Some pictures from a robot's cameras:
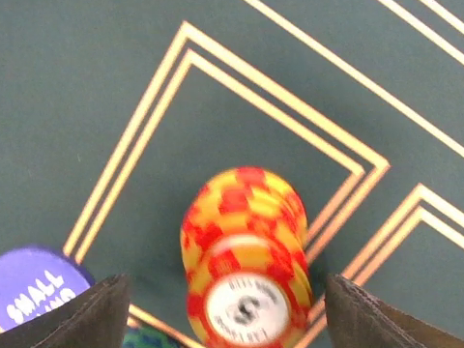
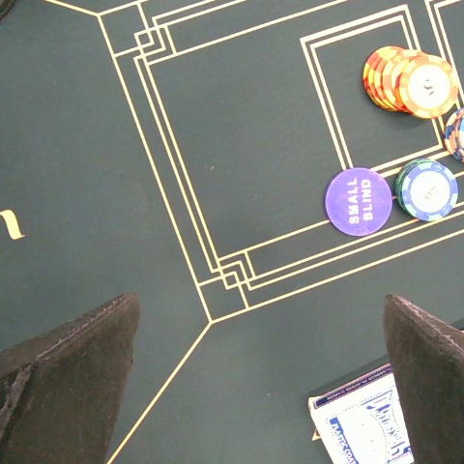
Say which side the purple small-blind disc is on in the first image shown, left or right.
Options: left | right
left
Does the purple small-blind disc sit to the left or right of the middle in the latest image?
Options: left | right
right
